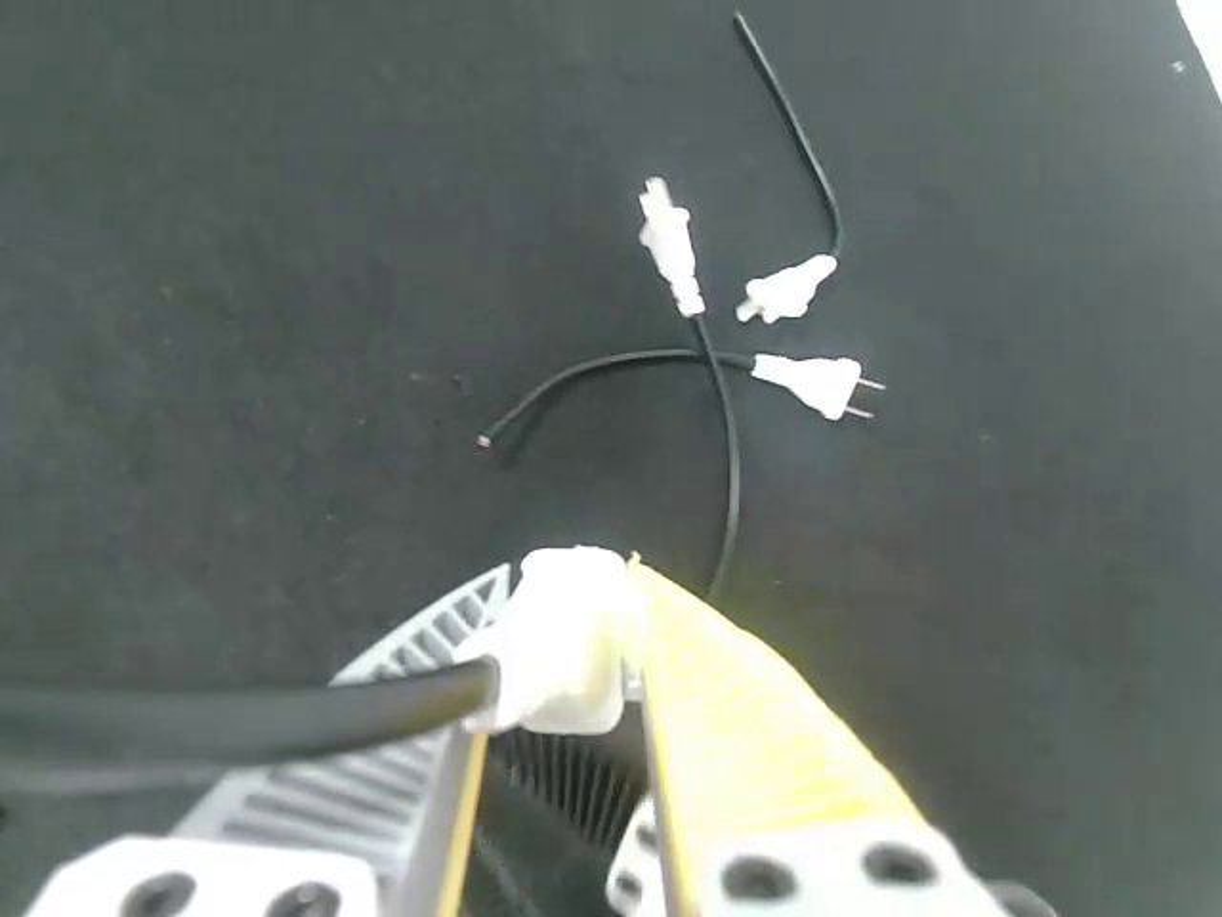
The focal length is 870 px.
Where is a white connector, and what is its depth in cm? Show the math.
Pixel: (663, 234)
Edges: (657, 179), (679, 309)
Size in the image = sqrt((679 - 657)**2 + (309 - 179)**2) = 132 px
Real size ~ 5.5 cm
Depth = focal length * real size / size in the image = 870 * 5.5 / 132 = 36.2 cm
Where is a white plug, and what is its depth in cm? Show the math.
Pixel: (783, 295)
Edges: (780, 271), (797, 315)
Size in the image = sqrt((797 - 780)**2 + (315 - 271)**2) = 47 px
Real size ~ 2.0 cm
Depth = focal length * real size / size in the image = 870 * 2.0 / 47 = 37.0 cm
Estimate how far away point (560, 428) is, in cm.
31.7
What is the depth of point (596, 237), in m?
0.342
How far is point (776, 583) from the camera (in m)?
0.336
